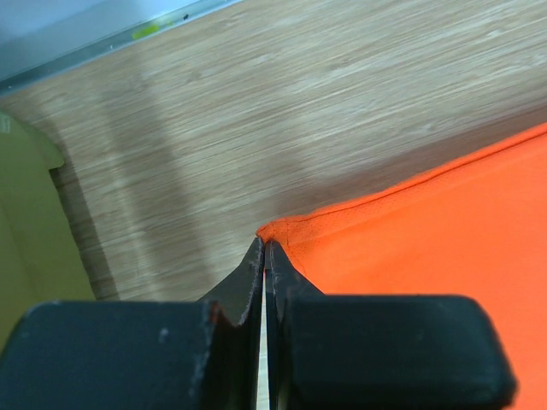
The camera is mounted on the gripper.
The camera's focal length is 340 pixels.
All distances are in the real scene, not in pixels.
Straight-line distance, the spot at pixel (102,177) to the spot at pixel (8,284): 3.4 inches.
From where the picture was taken, the spot at pixel (85,287) is about 7.2 inches away.
The depth of the spot at pixel (255,225) is 7.9 inches.
For the spot at pixel (120,232) versus the spot at pixel (520,275), the deeper object is the spot at pixel (120,232).
From the lens, the spot at pixel (102,177) is about 8.2 inches away.
Between the spot at pixel (8,284) and the spot at pixel (350,69), the one closer to the camera is the spot at pixel (8,284).
From the spot at pixel (120,232) to the spot at pixel (520,275) it is 9.1 inches.
